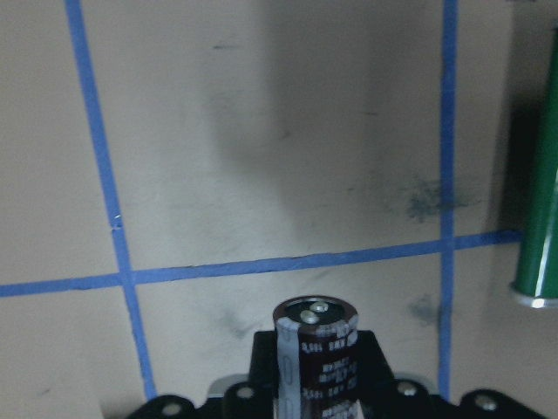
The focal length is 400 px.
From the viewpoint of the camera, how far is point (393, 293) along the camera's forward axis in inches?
12.32

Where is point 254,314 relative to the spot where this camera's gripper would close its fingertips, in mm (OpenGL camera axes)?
(-34, -24, -153)

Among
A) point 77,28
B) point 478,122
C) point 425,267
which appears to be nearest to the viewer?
point 77,28

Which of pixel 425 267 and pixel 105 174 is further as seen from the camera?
pixel 425 267

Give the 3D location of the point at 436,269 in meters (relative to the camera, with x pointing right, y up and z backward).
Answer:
(0.117, -0.046, -0.309)

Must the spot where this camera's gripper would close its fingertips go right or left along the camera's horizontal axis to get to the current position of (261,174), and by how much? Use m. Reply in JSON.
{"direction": "left", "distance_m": 0.027}

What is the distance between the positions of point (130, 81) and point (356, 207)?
178mm

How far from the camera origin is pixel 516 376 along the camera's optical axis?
337 millimetres

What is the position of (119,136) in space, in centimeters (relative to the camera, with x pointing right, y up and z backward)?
(-11.2, 4.9, -27.6)

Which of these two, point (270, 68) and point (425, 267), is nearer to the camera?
point (270, 68)

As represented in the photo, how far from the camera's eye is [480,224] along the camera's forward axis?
0.985 feet

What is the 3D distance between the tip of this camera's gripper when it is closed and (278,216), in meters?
0.14

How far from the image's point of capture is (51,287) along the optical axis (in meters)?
0.30

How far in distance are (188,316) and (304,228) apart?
114 mm

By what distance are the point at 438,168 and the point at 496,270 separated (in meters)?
0.10

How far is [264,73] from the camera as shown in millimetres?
269

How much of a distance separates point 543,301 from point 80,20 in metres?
0.34

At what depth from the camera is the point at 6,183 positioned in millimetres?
282

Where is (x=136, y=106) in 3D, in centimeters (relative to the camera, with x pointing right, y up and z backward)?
(-9.9, 6.9, -27.1)

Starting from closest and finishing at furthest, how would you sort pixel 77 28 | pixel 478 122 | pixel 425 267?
pixel 77 28 < pixel 478 122 < pixel 425 267

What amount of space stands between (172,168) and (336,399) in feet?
0.66

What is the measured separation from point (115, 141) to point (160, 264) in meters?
0.09

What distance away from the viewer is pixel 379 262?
1.003ft

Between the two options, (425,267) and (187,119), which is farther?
(425,267)

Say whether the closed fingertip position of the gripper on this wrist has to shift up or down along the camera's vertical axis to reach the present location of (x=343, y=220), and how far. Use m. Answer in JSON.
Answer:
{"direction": "up", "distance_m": 0.050}

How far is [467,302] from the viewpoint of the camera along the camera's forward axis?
317 mm

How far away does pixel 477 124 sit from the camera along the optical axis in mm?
281
